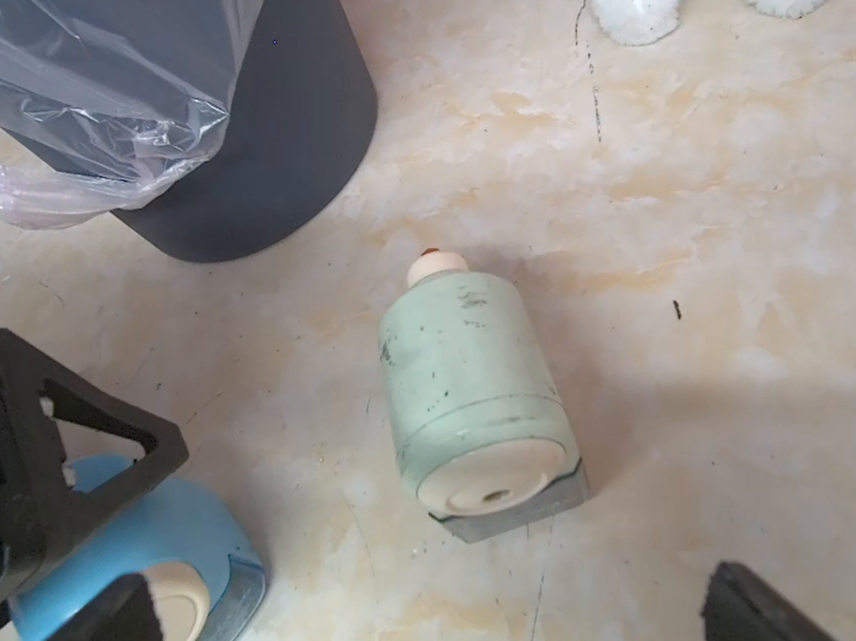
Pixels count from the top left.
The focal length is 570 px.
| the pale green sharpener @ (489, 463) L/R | Right. |
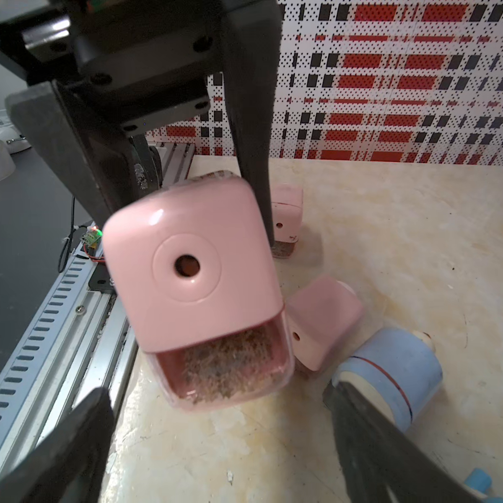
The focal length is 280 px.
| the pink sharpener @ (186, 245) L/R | Left. |
